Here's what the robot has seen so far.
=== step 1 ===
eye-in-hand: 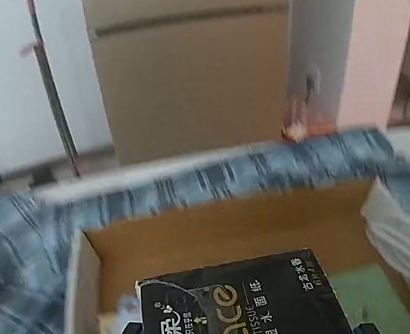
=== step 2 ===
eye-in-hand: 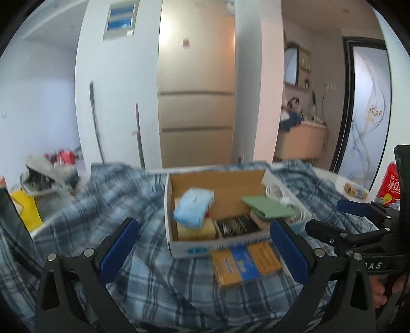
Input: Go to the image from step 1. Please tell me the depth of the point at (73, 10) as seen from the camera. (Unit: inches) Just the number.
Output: 50.3
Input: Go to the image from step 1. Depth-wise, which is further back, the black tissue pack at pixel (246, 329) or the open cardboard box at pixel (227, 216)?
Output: open cardboard box
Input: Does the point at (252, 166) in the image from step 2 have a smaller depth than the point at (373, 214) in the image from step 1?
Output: No.
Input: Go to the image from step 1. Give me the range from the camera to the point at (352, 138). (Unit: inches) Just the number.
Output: 16.0
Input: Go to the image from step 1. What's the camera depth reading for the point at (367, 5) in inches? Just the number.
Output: 41.1
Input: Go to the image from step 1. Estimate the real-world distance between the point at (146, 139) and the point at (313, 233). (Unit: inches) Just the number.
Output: 33.8
